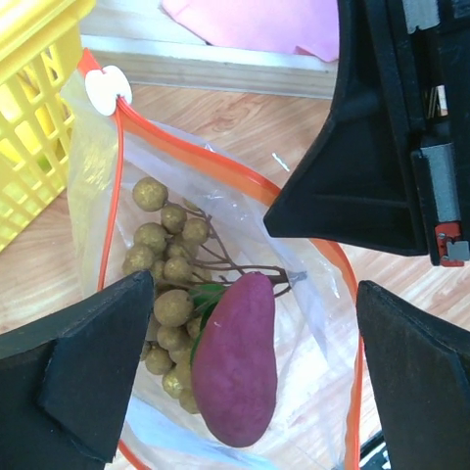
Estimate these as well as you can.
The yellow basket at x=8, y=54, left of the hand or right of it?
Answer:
Left
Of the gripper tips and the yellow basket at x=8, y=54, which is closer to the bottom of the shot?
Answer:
The gripper tips
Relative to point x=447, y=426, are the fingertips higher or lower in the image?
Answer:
Higher
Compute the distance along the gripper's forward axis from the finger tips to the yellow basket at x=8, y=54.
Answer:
0.07 m
